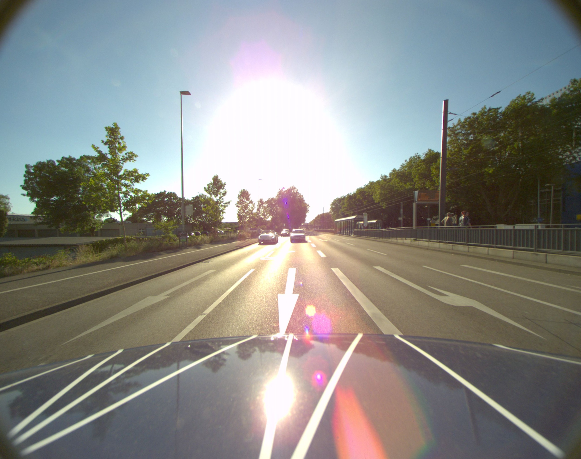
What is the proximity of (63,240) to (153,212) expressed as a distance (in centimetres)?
5861

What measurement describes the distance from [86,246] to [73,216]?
15335 mm

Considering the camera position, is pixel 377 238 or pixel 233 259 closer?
pixel 233 259

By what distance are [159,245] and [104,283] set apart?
766cm

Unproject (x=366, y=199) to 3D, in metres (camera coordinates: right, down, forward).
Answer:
(26.42, -11.39, 71.84)

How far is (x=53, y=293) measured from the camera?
17.1 ft

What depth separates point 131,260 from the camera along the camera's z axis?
1010 cm

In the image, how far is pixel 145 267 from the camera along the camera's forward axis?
8504 mm

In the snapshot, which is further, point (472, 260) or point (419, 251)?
point (419, 251)

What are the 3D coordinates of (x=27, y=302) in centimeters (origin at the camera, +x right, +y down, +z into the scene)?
(-589, 156, 455)

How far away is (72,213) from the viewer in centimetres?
3378

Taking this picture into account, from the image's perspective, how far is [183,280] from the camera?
6.84 meters

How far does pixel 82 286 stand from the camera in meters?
5.75

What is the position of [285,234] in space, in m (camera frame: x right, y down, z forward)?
(-1.18, 0.53, 41.03)

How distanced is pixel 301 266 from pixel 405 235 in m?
10.7

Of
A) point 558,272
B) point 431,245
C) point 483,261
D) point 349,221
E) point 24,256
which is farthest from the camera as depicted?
point 349,221

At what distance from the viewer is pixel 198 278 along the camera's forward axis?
22.9 ft

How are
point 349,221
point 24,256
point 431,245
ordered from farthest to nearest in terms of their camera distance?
point 349,221 > point 24,256 > point 431,245

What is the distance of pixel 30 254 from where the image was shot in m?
19.3

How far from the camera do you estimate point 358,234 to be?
91.6ft

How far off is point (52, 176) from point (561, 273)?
47.1 metres

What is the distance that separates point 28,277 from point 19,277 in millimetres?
263

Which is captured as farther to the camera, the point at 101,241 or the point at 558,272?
the point at 101,241
